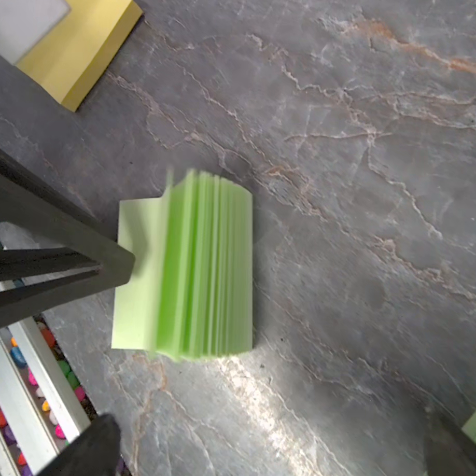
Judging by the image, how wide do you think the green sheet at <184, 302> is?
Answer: 5.7 centimetres
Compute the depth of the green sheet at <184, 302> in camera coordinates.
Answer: 15.2 centimetres
